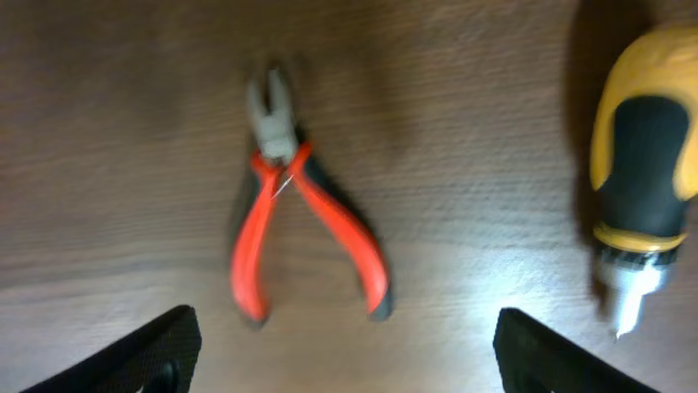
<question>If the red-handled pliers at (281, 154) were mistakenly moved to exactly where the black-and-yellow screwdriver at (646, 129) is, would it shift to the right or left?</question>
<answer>Right.</answer>
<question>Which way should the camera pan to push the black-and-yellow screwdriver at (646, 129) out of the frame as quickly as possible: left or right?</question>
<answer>Left.</answer>
